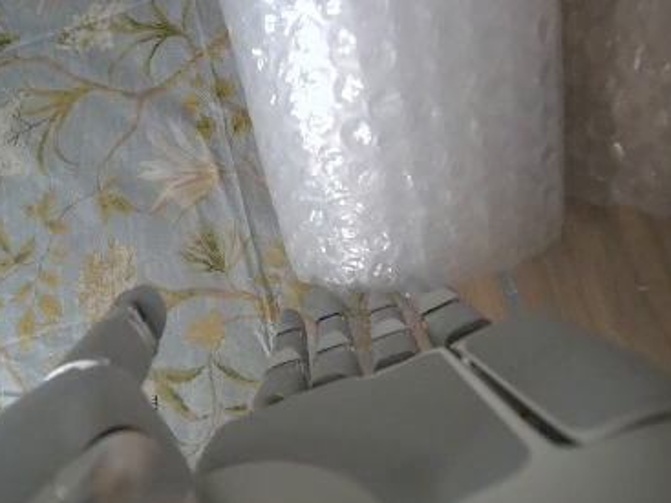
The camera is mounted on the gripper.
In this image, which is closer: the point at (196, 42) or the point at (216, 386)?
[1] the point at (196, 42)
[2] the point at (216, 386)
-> 2
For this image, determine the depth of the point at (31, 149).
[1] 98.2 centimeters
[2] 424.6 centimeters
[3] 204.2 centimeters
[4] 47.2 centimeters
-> 4
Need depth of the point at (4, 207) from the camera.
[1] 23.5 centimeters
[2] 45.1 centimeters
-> 2
